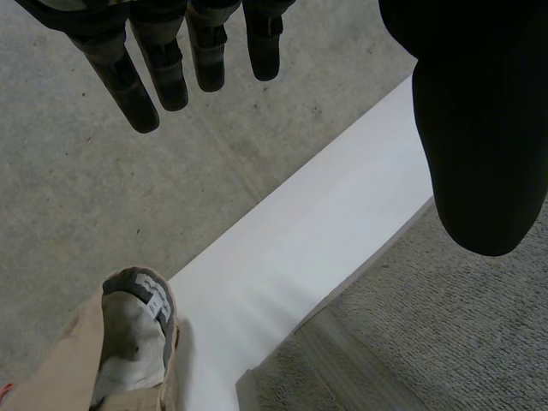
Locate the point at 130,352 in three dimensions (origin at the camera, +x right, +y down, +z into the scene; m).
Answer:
(-0.175, 0.175, 0.405)

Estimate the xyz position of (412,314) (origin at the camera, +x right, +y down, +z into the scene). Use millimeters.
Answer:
(95, 73, 231)

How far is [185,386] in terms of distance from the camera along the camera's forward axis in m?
0.31

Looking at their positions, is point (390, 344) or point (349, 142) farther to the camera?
point (349, 142)

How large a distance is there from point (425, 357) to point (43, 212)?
544 millimetres

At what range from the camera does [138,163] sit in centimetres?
55.9

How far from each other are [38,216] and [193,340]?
1.082ft

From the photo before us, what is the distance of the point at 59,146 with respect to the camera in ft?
1.67

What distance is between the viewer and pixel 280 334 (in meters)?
0.30

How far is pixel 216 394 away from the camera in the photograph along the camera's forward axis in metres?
0.28

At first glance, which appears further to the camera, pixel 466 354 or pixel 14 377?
pixel 14 377

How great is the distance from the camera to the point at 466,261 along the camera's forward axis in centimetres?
24.0

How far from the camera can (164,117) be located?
570mm

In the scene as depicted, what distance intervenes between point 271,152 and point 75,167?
1.112 ft

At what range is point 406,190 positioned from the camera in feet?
1.24

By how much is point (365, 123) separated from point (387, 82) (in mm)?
184

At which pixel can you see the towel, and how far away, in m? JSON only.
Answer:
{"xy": [428, 343], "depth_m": 0.207}

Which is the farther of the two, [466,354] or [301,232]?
[301,232]
